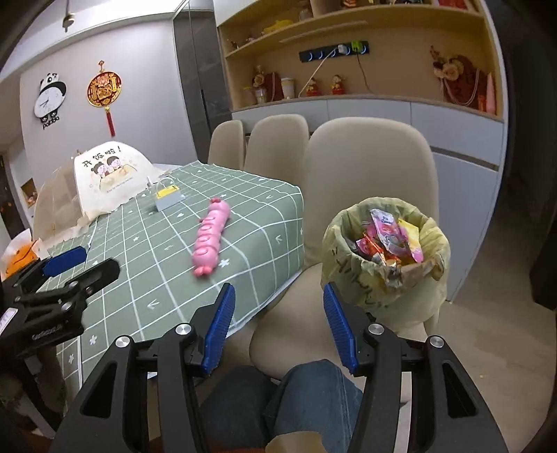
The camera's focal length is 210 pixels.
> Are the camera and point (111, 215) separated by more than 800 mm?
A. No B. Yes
A
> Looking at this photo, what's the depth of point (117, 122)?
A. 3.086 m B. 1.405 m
B
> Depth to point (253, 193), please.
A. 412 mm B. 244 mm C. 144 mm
A
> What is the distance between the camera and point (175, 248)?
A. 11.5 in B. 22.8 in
A
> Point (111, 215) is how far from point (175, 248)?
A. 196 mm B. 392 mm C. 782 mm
B
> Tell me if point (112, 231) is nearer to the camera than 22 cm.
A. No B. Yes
A
